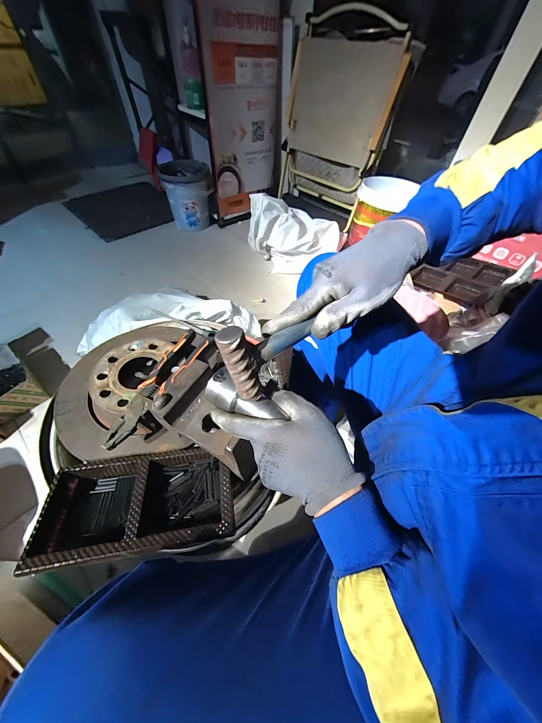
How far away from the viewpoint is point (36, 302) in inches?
41.36

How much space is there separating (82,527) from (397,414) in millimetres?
385

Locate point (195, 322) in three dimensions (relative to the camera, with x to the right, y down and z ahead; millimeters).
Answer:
(-160, -83, 553)

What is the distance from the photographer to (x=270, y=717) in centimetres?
17.0

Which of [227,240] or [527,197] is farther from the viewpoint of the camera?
[227,240]

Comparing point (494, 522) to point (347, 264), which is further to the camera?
point (347, 264)

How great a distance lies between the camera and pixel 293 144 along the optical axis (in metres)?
1.253

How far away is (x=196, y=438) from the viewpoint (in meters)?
0.346

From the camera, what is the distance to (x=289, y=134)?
1.216 metres

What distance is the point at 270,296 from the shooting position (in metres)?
1.140

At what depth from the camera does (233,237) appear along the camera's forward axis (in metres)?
1.518

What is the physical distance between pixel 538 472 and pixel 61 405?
0.547 metres

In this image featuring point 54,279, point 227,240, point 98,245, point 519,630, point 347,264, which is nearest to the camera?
point 519,630

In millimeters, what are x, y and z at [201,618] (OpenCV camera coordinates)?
(-51, 189, 192)

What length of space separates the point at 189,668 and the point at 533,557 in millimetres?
214

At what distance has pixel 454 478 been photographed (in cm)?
19.1

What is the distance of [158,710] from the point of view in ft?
0.506

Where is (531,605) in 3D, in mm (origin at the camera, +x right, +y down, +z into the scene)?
(127, 119, 127)

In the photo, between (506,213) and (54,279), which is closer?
(506,213)

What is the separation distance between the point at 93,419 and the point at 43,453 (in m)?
0.075

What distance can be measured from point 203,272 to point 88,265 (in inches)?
19.66

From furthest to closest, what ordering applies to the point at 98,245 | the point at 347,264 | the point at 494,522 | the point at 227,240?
the point at 227,240 → the point at 98,245 → the point at 347,264 → the point at 494,522
